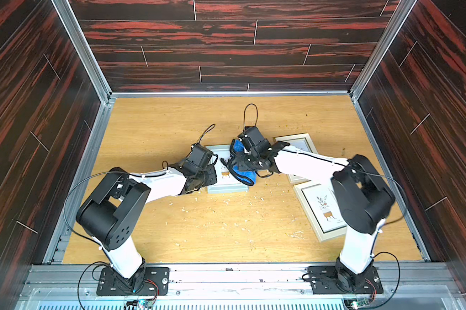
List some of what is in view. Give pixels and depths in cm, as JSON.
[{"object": "aluminium front rail", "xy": [46, 287], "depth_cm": 74.3}]
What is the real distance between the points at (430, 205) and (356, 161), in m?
0.53
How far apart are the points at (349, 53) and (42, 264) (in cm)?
135.1
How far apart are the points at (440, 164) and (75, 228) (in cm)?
116.0
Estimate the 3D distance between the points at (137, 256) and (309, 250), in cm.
51.4
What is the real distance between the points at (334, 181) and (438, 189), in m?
0.54
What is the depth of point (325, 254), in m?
0.80
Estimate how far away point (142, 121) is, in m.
1.14
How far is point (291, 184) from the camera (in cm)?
93.6
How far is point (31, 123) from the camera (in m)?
0.78
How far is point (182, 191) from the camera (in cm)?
68.7
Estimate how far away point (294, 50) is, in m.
1.07
